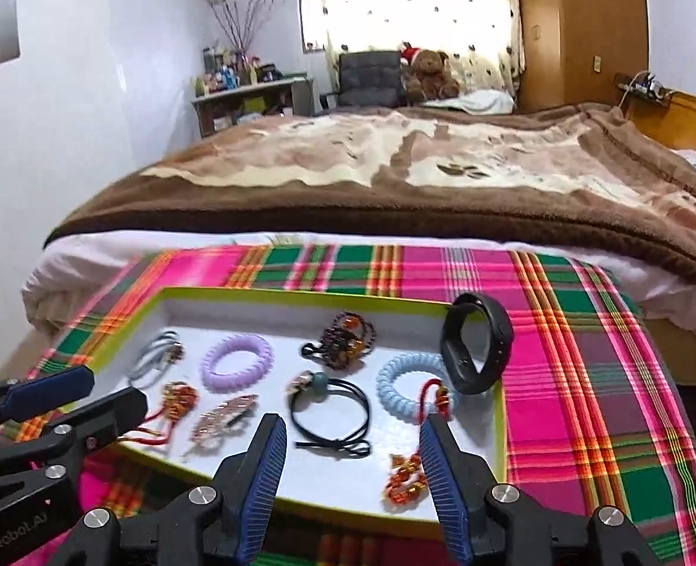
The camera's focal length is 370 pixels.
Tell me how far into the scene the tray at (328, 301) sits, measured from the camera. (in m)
about 0.267 m
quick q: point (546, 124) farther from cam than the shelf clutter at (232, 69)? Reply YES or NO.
NO
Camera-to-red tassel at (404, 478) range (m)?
about 0.165 m
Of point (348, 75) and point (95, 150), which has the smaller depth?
point (95, 150)
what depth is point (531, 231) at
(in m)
about 0.456 m
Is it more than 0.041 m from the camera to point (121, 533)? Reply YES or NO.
YES
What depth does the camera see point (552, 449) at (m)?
about 0.174 m
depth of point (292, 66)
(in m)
about 2.325 m
